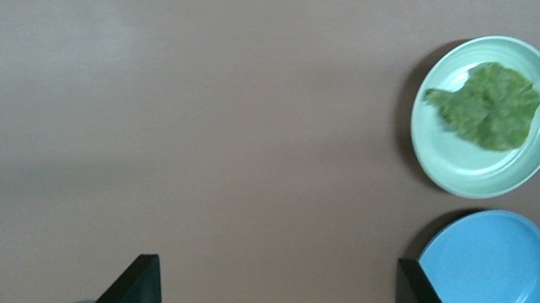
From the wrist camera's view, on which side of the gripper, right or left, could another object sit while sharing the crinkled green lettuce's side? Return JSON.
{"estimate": "right"}
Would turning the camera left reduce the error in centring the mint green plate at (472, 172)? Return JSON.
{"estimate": "no"}
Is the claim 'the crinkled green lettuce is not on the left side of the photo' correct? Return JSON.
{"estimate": "yes"}
